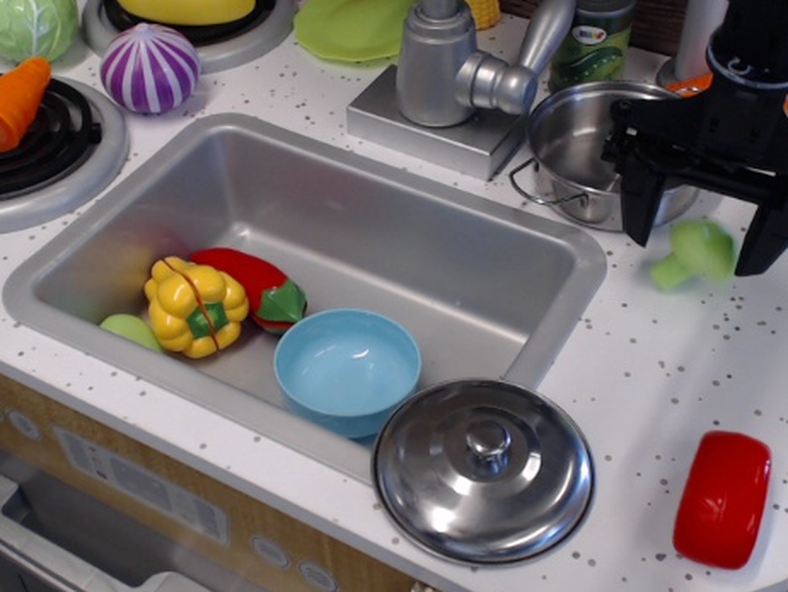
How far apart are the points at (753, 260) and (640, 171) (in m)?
0.07
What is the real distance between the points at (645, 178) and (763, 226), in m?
0.05
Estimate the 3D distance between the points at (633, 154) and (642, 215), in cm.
3.3
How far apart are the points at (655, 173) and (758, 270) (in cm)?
6.8
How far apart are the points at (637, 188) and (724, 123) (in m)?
0.05
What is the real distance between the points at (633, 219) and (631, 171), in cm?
3.0
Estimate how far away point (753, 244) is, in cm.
45.2
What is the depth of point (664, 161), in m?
0.45
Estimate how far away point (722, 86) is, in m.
0.40
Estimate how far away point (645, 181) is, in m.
0.45
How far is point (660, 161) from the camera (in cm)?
44.7
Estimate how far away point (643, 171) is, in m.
0.44
